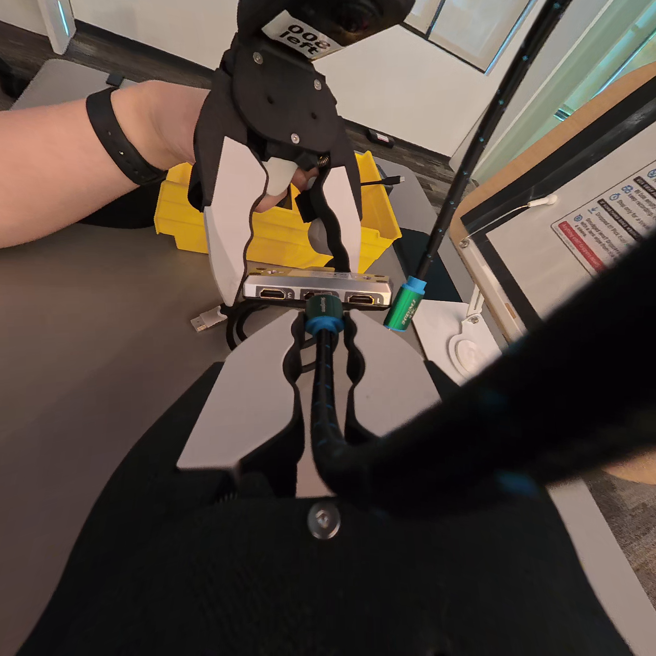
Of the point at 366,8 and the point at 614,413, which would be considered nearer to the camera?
the point at 614,413

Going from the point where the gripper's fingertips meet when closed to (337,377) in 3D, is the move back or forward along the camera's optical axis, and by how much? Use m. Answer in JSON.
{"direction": "forward", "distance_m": 0.194}

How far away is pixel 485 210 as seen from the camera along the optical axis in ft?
1.123

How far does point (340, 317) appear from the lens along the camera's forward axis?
5.11 inches

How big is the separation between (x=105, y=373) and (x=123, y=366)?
0.048ft

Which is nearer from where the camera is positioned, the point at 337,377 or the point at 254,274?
the point at 254,274

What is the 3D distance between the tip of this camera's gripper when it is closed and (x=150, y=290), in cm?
26.3

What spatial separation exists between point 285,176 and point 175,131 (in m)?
0.088

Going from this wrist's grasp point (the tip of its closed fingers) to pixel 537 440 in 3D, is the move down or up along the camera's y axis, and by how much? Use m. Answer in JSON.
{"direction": "down", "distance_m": 0.021}

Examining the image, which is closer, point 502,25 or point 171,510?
point 171,510

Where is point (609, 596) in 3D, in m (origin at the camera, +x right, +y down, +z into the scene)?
(0.325, 0.310, 0.318)

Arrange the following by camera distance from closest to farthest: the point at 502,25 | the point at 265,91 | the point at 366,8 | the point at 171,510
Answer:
the point at 171,510 → the point at 366,8 → the point at 265,91 → the point at 502,25

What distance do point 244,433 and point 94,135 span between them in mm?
277

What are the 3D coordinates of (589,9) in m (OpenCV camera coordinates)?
(1.930, -2.348, 2.031)

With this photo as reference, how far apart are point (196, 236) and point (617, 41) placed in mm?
3727

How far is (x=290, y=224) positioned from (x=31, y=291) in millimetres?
267

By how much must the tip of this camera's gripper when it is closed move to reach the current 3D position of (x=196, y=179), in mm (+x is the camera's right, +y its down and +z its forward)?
(-77, -83, 20)

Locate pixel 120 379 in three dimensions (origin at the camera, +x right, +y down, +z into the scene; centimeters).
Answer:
(-19.3, 4.8, 25.7)

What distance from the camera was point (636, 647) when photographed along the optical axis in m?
0.299

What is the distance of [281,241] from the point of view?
0.355 m

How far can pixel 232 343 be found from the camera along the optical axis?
308 mm

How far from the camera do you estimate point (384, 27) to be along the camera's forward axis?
5.04 inches

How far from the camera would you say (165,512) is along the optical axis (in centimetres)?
5.5

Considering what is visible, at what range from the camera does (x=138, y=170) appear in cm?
23.3

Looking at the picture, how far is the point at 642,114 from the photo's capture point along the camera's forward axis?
0.828ft

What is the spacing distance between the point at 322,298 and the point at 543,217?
301 mm

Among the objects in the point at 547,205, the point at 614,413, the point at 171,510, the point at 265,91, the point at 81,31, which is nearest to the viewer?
the point at 614,413
